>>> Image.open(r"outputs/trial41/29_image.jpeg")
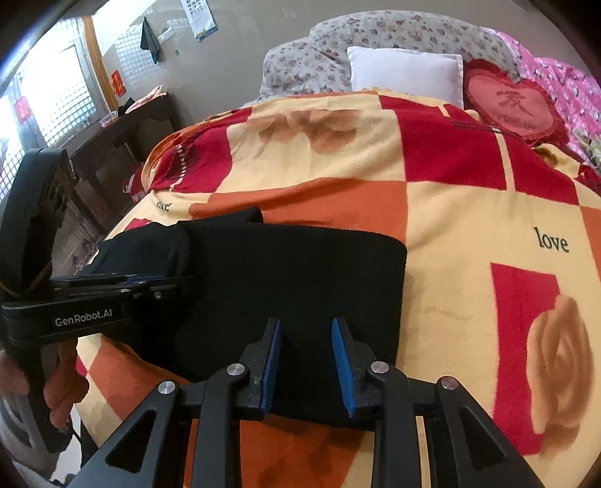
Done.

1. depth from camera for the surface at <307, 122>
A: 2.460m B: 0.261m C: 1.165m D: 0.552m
B
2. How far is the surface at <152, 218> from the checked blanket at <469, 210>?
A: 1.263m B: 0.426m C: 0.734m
B
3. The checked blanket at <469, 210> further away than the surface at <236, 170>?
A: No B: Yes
A
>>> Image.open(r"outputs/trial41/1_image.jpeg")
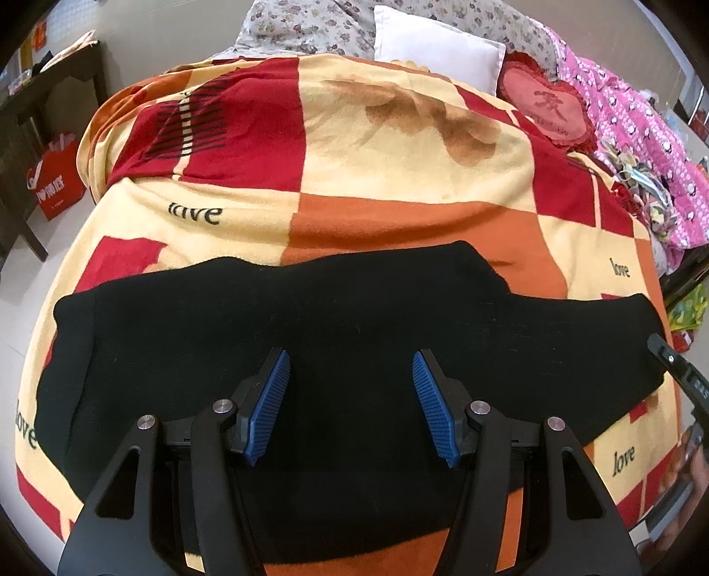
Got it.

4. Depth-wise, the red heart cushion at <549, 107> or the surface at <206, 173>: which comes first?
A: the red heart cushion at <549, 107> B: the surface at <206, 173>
B
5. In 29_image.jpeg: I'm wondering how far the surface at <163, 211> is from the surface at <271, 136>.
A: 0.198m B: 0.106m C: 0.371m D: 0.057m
A
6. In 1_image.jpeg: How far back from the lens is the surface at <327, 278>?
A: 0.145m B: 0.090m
A
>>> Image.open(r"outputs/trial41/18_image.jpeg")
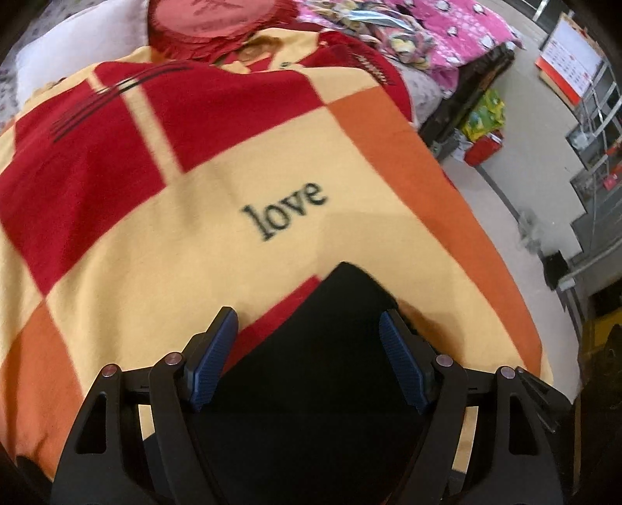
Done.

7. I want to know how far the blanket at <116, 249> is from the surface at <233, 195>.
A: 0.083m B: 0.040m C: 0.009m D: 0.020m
A
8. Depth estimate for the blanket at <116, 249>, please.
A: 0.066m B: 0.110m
B
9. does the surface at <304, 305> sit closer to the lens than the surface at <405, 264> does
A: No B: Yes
B
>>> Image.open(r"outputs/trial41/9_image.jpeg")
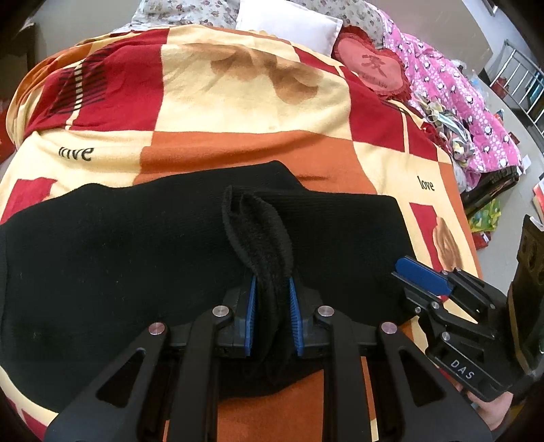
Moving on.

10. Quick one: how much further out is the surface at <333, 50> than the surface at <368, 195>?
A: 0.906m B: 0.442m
B
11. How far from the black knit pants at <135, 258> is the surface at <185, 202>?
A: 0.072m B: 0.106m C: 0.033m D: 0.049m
D
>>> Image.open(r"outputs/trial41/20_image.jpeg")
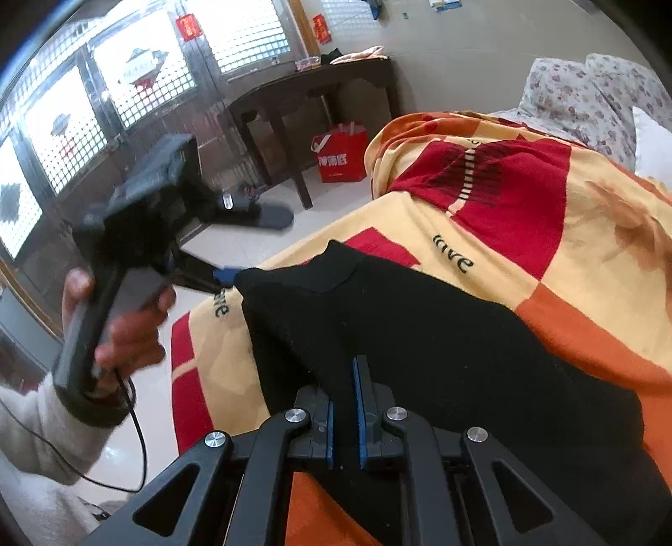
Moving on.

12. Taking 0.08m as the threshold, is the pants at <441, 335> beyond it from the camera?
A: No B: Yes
B
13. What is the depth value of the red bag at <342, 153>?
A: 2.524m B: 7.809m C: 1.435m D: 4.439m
C
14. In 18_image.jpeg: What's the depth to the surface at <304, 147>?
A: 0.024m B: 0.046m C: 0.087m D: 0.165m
D
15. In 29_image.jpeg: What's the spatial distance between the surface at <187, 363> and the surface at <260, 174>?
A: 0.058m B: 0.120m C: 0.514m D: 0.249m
D
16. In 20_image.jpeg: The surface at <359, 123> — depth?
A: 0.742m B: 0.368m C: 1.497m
C
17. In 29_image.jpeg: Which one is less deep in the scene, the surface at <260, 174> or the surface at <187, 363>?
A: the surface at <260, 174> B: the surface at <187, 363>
B
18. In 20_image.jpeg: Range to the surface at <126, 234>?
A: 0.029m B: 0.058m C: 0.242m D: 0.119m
D
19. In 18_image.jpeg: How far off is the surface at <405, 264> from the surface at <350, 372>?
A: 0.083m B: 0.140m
A
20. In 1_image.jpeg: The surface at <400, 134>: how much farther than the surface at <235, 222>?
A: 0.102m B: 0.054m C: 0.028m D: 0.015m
B
